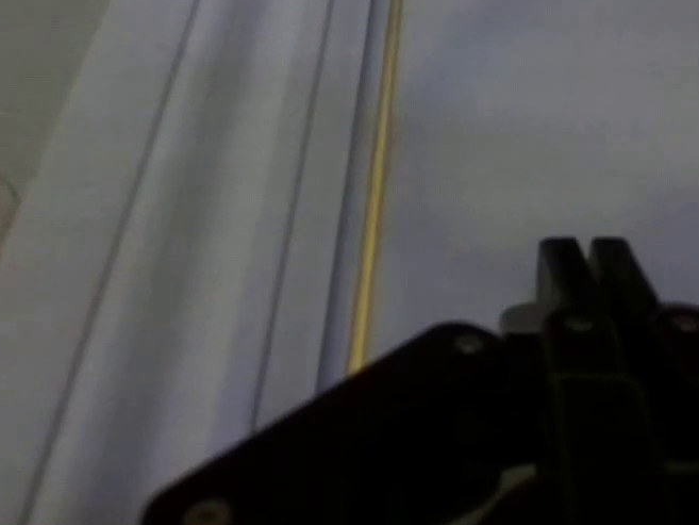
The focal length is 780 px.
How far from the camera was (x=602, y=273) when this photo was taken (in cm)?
15.2

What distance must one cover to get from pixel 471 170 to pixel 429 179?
0.013 m

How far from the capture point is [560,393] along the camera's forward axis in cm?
9.9

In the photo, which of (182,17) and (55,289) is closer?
(55,289)

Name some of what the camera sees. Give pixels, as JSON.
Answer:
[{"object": "door", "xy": [548, 131]}]

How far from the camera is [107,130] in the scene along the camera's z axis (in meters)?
0.197

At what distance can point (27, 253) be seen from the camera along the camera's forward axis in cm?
17.6

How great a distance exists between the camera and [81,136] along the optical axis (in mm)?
195

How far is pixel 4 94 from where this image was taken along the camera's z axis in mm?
199

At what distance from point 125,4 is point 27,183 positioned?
0.207ft

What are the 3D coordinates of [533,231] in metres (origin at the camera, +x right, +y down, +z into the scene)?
(0.050, -0.008, 0.206)

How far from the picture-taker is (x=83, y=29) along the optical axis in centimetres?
21.4

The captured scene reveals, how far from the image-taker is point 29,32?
8.31 inches

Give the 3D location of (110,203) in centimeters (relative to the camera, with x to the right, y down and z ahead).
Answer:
(-5.4, -1.4, 18.5)

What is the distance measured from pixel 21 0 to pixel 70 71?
0.030 metres
